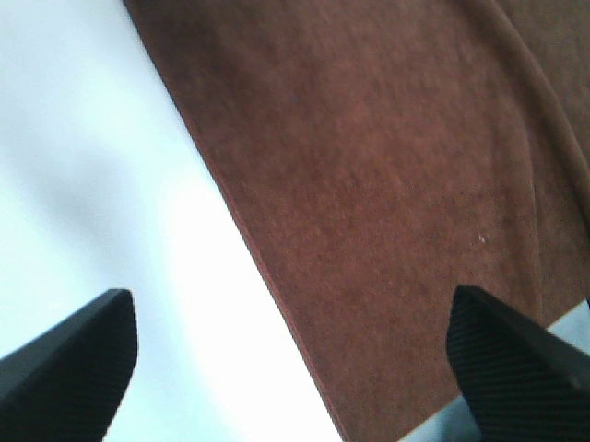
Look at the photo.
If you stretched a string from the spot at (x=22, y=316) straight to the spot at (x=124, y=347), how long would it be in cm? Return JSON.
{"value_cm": 14.3}
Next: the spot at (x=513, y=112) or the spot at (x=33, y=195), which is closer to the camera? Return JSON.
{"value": "spot at (x=33, y=195)"}
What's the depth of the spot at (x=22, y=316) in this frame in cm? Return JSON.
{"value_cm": 22.2}
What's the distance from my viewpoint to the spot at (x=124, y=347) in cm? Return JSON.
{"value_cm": 11.2}
